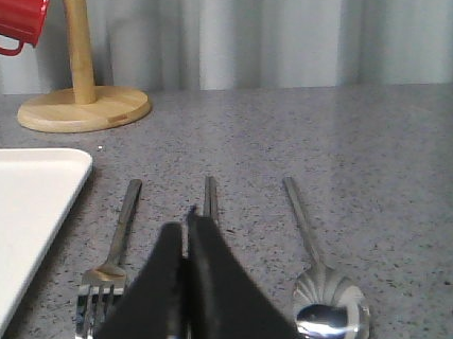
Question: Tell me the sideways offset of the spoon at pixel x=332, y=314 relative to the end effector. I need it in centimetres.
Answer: right by 7.0 centimetres

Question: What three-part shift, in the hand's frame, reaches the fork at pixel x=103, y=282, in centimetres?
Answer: left by 4.2 centimetres, down by 10.1 centimetres and forward by 12.1 centimetres

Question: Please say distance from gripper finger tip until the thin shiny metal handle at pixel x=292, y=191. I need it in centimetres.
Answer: 28.8 centimetres

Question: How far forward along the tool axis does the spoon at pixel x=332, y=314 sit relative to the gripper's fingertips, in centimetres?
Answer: 10.6 centimetres

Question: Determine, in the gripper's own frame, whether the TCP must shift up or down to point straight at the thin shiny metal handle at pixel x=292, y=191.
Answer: down

